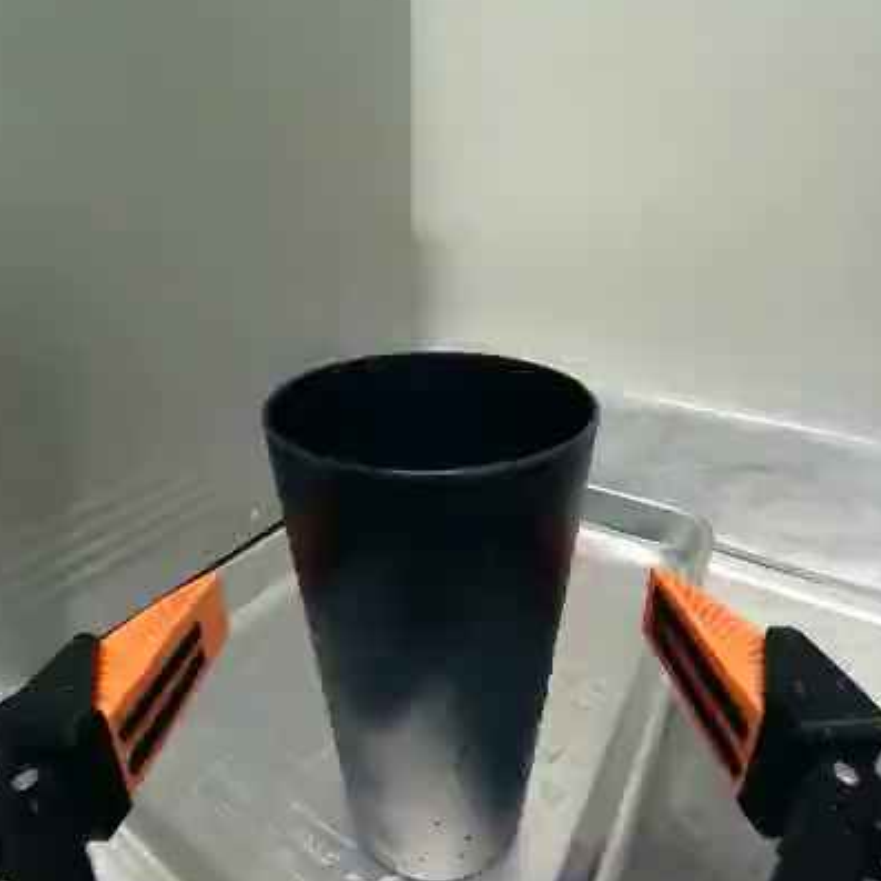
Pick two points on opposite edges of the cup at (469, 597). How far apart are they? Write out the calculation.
Actual size ≈ 16.8 cm
Edge pixels: (416, 354), (519, 823)
Size in the image = sqrt((519 - 416)^2 + (823 - 354)^2) = 480 px
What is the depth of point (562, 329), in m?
0.412
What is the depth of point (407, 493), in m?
0.106
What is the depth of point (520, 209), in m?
0.395
